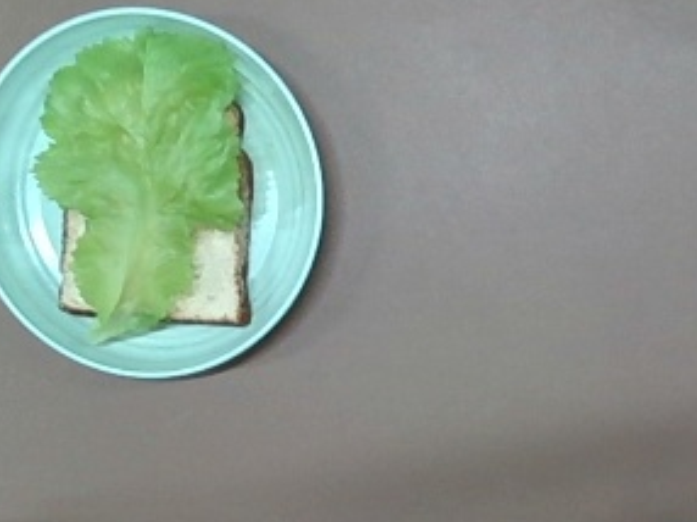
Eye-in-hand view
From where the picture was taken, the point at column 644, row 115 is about 20.5 inches away.
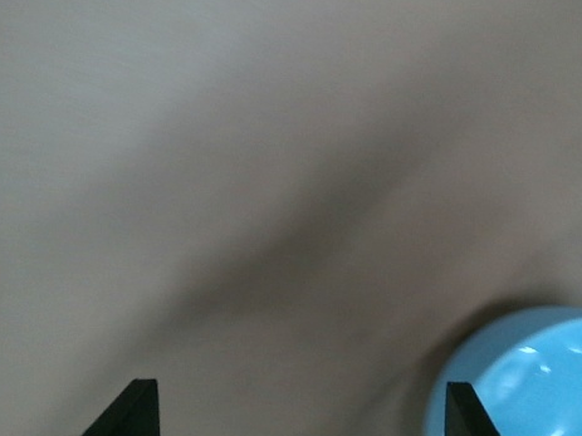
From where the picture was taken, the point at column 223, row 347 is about 9.8 inches away.
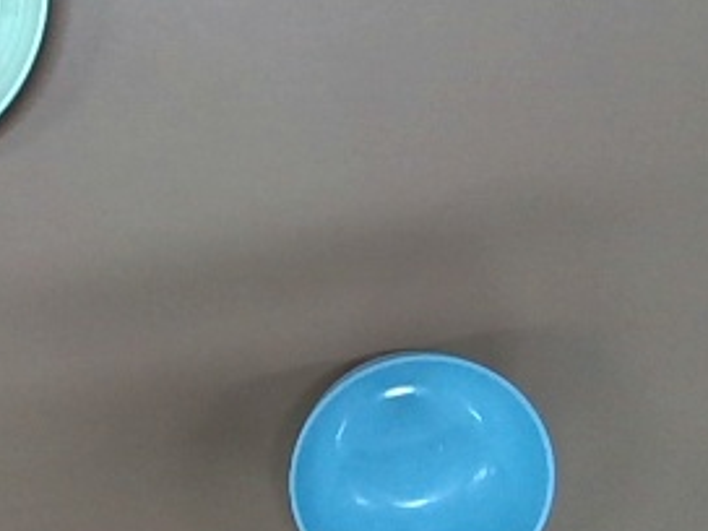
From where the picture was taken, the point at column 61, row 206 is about 21.1 inches away.
